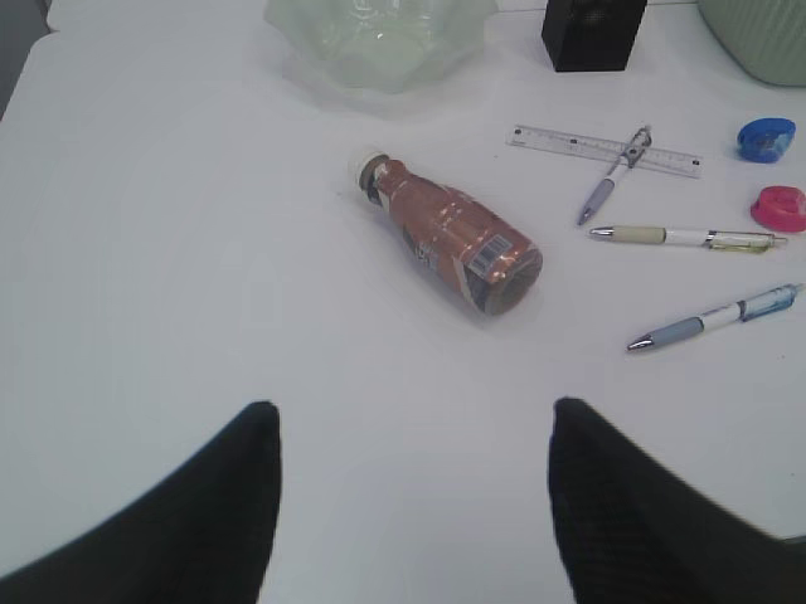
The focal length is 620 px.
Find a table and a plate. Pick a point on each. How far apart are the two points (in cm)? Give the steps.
Table: pixel (165, 277), depth: about 44.6 cm
Plate: pixel (374, 37), depth: about 63.4 cm
Gap across the image: about 28.4 cm
Depth gap = 63.4 - 44.6 = 18.8 cm
Distance = sqrt(gap across the image^2 + depth gap^2) = sqrt(28.4^2 + 18.8^2) = 34.1 cm
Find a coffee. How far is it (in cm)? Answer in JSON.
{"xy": [451, 237], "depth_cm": 40.9}
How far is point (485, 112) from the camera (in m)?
0.574
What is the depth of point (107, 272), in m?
0.448
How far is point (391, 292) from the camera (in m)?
0.441
